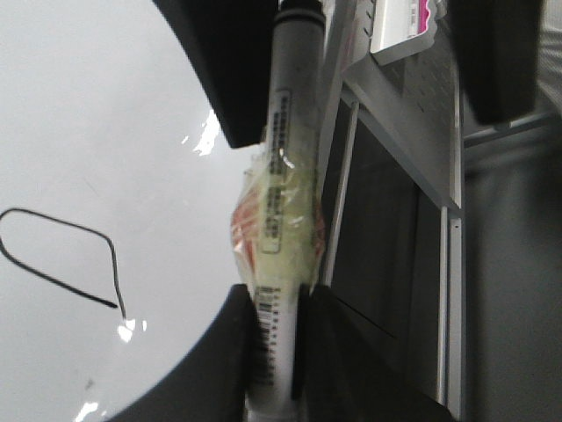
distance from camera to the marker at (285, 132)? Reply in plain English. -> Measured from the camera, the marker at (285, 132) is 113mm away.
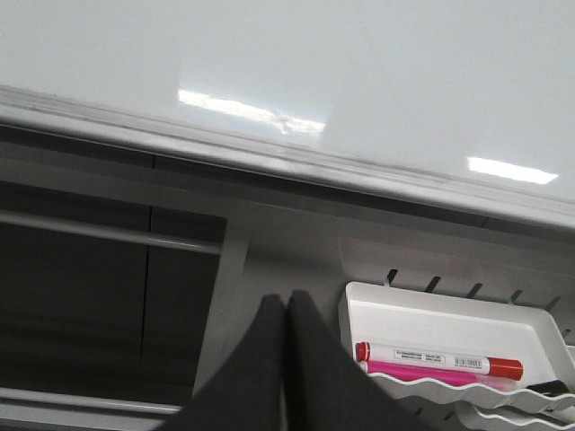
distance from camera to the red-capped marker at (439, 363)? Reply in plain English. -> Measured from the camera, the red-capped marker at (439, 363) is 366mm away.
